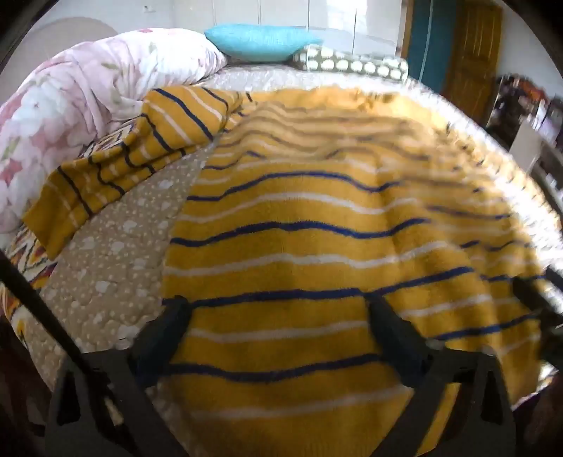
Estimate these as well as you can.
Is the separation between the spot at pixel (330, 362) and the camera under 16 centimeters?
yes

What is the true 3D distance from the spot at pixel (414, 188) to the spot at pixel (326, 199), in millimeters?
90 millimeters

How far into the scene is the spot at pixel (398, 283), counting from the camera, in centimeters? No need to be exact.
11 centimeters

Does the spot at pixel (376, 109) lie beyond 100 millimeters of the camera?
yes

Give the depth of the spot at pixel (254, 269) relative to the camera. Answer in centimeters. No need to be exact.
11 centimeters

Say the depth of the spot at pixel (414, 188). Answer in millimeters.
155 millimeters

